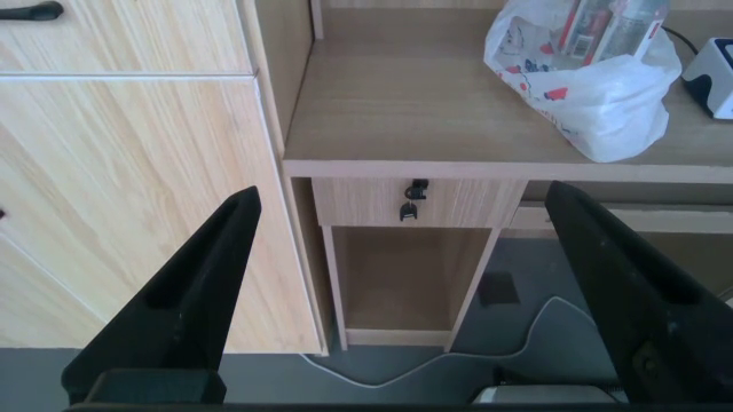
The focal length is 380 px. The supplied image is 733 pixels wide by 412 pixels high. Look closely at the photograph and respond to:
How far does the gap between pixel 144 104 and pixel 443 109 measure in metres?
0.375

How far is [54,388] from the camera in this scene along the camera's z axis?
0.981 m

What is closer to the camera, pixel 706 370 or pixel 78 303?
pixel 706 370

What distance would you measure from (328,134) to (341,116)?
44 millimetres

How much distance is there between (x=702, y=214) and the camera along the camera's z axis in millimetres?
545

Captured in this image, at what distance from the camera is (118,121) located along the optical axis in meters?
0.424

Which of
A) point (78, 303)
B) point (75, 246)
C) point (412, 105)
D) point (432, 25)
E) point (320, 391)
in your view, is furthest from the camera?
point (320, 391)

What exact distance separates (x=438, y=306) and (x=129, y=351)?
0.948 metres

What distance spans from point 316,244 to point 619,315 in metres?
0.621

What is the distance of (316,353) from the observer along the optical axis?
3.306 ft

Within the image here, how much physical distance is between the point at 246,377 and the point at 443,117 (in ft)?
2.767

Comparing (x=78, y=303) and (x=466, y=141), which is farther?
(x=78, y=303)

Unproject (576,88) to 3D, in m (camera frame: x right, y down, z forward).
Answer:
(0.248, -0.150, 0.435)

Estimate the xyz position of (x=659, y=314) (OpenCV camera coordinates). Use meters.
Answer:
(0.061, 0.020, 0.078)

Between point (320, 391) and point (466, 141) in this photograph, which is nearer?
point (466, 141)

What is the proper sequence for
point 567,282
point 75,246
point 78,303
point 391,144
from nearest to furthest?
point 391,144 → point 75,246 → point 78,303 → point 567,282

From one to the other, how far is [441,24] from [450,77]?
187 millimetres

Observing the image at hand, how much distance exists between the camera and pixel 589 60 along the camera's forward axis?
1.433 feet

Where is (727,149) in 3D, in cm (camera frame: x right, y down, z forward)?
(47.0, -8.8, 48.0)

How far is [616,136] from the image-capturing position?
43.5 cm

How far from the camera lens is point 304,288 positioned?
695 mm

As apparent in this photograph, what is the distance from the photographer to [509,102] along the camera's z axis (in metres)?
0.541

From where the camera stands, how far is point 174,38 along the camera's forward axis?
0.351 meters
